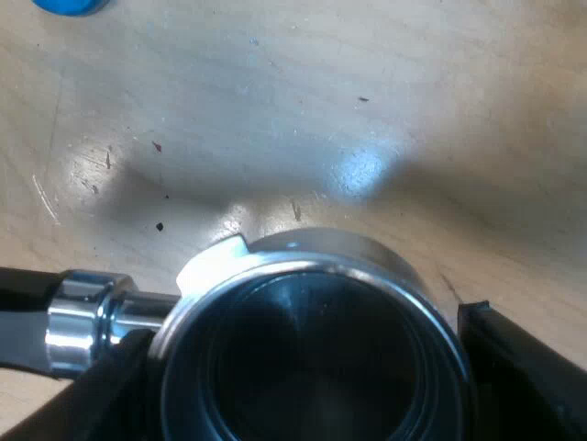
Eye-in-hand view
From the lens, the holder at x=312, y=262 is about 10.0 cm away.
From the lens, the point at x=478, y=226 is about 24.1 cm away.
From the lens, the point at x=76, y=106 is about 27.8 cm away.
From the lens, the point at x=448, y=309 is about 24.9 cm away.
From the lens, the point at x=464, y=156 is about 23.7 cm away.
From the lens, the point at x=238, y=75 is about 25.6 cm away.
